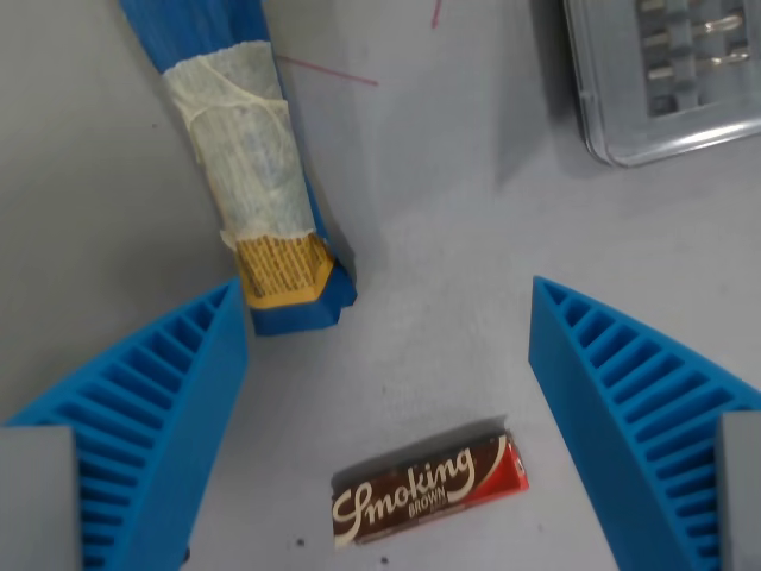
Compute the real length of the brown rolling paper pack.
7.5 cm
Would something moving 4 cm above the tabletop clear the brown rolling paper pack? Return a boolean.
True
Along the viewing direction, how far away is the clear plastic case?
21.7 cm
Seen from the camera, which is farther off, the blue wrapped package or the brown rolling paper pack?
The brown rolling paper pack
